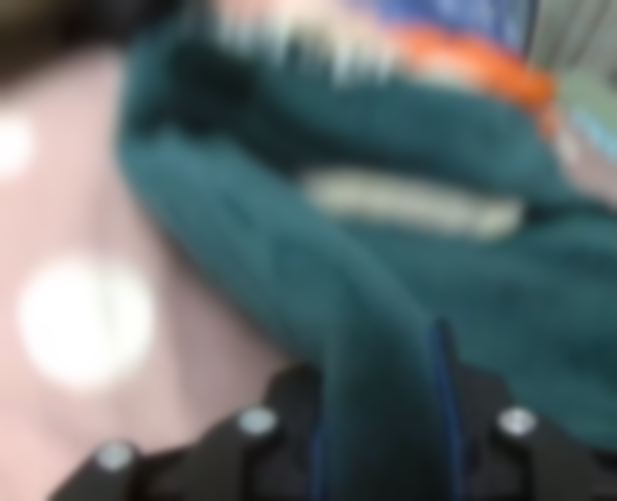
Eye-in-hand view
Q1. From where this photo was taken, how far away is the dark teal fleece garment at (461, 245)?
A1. I'd estimate 336 mm.

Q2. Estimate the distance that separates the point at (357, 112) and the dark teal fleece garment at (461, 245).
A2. Around 125 mm.

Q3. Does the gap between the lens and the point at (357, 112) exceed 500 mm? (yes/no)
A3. No.

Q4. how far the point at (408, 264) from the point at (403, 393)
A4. It's about 209 mm.

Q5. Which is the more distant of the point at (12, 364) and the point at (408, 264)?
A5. The point at (408, 264) lies farther out.

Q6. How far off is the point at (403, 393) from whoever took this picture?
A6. About 91 mm from the camera.

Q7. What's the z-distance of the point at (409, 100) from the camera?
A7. About 348 mm from the camera.

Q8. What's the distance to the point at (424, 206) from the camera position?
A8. I'd say 347 mm.

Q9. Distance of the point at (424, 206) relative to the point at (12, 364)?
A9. They're about 291 mm apart.

